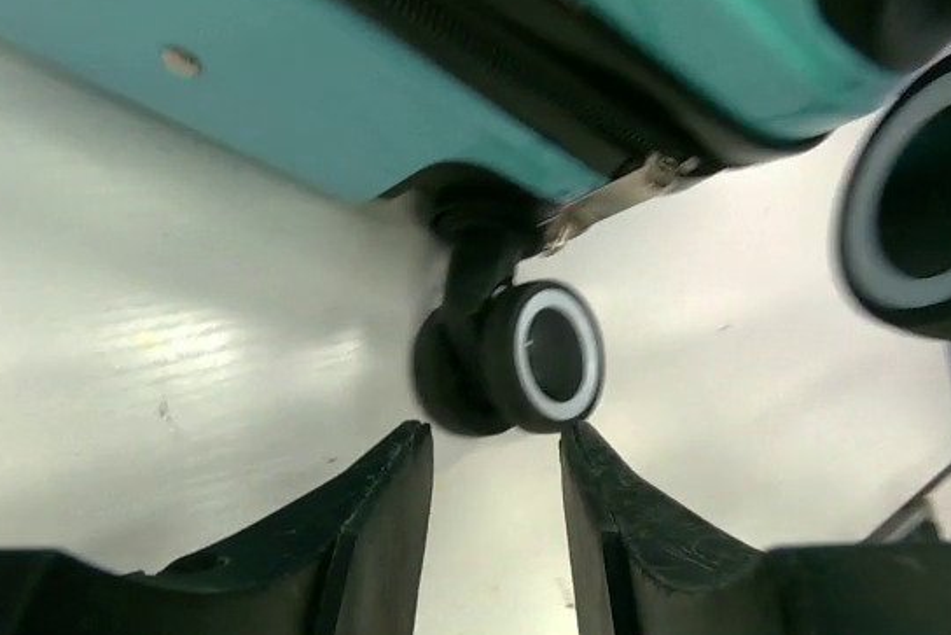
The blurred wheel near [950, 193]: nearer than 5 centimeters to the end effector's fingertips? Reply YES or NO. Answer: NO
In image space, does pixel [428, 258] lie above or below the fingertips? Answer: above
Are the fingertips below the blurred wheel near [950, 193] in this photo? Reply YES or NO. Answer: YES
